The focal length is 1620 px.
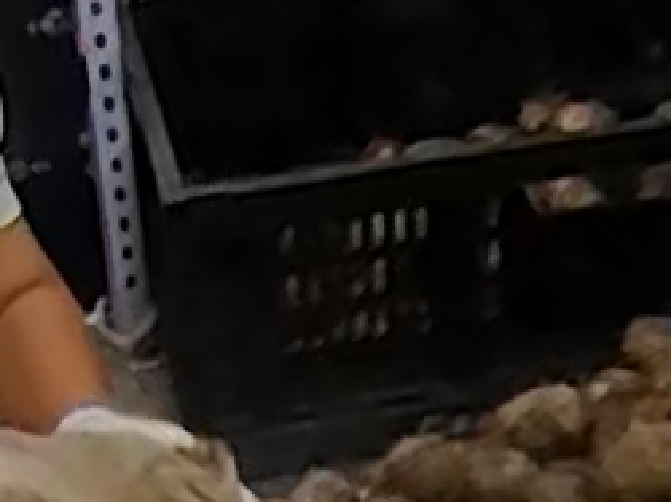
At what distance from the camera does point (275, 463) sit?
1192mm

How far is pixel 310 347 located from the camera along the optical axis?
117.2 cm

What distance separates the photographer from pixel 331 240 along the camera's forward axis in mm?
1146

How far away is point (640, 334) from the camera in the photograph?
1.17 m

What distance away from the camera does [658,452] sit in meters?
0.93

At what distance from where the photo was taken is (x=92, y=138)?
1365 millimetres

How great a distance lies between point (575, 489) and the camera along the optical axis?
3.244ft

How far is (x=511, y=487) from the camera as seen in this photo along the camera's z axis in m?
1.01

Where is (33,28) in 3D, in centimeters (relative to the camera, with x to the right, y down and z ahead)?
(-36.2, -26.6, 194.4)

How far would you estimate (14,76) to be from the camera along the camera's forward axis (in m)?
1.98
